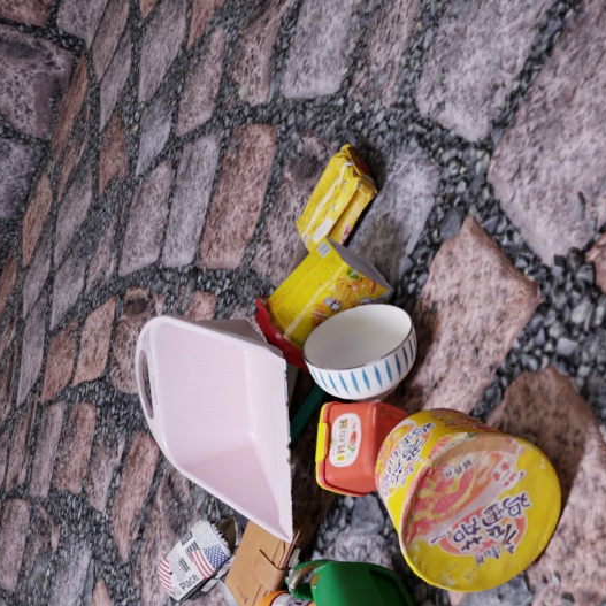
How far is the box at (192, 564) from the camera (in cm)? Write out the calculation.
Opposite edges: (234, 520), (166, 593)
Real size ≈ 13.0 cm
Apparent size = sqrt((234 - 166)^2 + (593 - 520)^2) = 100 px
Focal length ≈ 1060 px
Distance from the camera = focal length * real size / apparent size = 1060 * 13.0 / 100 = 137.8 cm
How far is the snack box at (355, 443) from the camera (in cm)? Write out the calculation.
Opposite edges: (361, 402), (361, 496)
Real size ≈ 9.5 cm
Apparent size = 496 - 402 = 94 px
Distance from the camera = focal length * real size / apparent size = 1060 * 9.5 / 94 = 107.1 cm
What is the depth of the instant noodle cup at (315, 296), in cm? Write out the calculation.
Opposite edges: (270, 343), (366, 260)
Real size ≈ 14.1 cm
Apparent size = sqrt((366 - 270)^2 + (343 - 260)^2) = 127 px
Distance from the camera = focal length * real size / apparent size = 1060 * 14.1 / 127 = 117.7 cm
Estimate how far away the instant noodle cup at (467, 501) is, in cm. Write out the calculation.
Opposite edges: (376, 491), (562, 491)
Real size ≈ 15.4 cm
Apparent size = 562 - 376 = 186 px
Distance from the camera = focal length * real size / apparent size = 1060 * 15.4 / 186 = 87.8 cm
